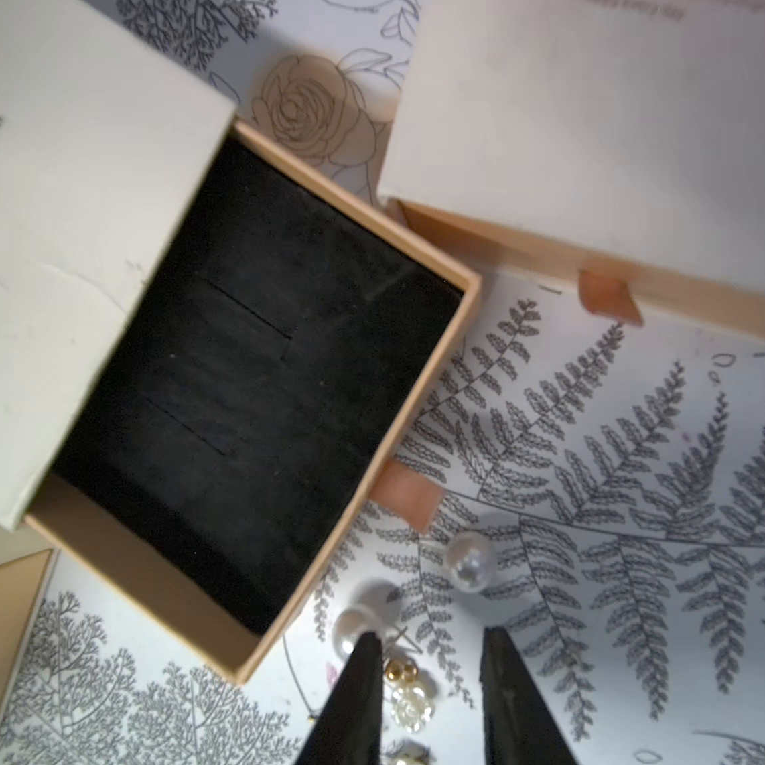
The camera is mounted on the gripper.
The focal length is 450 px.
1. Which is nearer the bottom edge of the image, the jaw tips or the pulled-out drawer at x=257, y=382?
the jaw tips
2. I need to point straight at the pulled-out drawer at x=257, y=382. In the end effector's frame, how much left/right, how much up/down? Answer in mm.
left by 38 mm, up by 46 mm
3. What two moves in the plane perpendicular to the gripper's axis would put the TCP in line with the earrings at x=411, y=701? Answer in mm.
left by 5 mm, down by 32 mm
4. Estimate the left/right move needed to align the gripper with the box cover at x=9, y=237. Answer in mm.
left by 85 mm
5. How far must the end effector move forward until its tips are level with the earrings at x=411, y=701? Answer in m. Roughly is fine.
0.01 m
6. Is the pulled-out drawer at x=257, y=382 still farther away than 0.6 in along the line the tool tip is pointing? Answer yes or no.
yes
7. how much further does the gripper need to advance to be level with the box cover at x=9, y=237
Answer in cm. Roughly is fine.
3 cm
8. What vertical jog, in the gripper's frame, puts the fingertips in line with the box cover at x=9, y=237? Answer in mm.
up by 75 mm
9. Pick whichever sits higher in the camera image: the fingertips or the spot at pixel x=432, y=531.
the spot at pixel x=432, y=531
